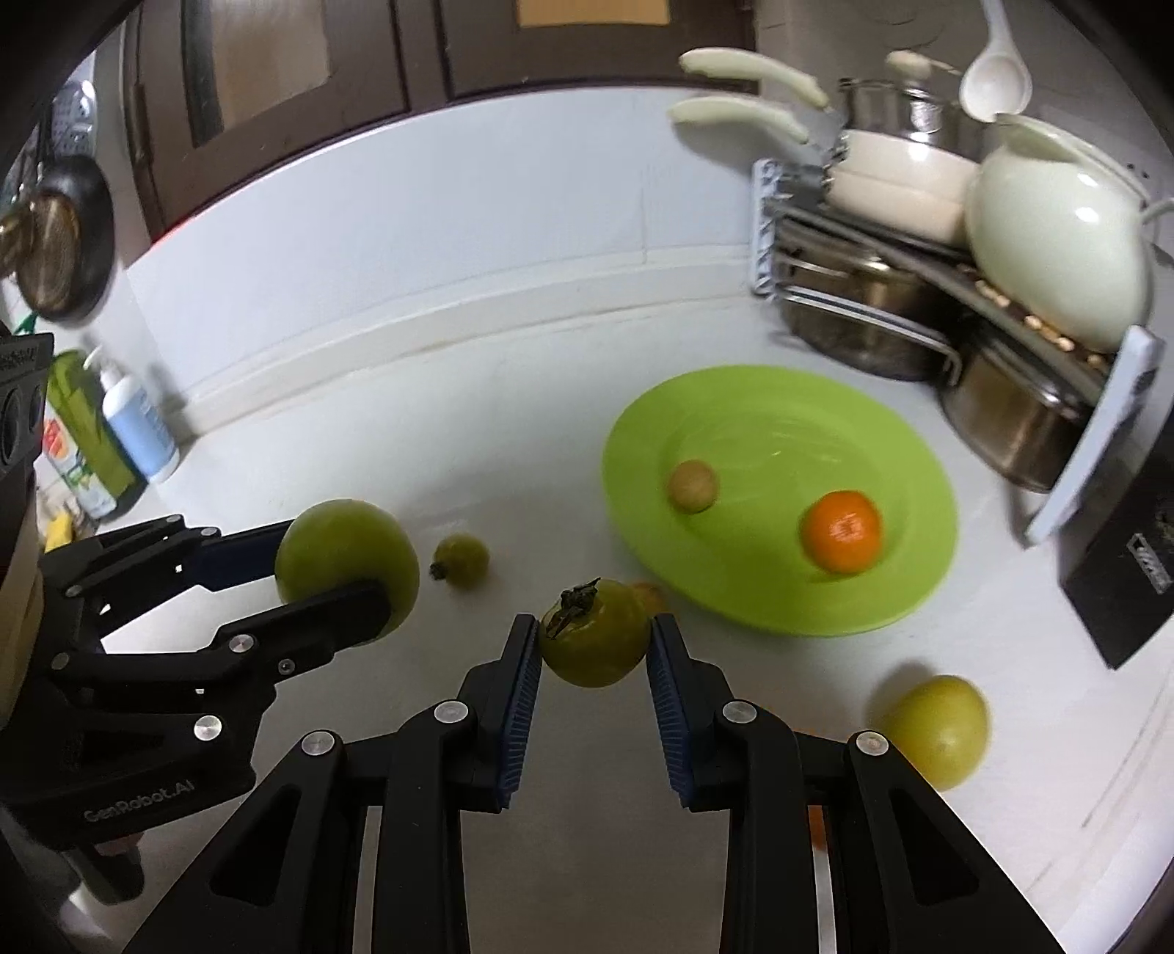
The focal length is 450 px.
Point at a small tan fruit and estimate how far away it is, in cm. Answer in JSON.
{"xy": [692, 484], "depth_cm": 23.2}
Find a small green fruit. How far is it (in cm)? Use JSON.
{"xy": [461, 560], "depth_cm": 21.7}
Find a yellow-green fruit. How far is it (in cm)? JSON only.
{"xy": [940, 730], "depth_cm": 11.2}
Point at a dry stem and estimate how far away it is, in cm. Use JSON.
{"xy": [577, 601], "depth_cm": 10.8}
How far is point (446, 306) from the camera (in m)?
0.411
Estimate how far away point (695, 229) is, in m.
0.417
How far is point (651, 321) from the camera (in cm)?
43.2
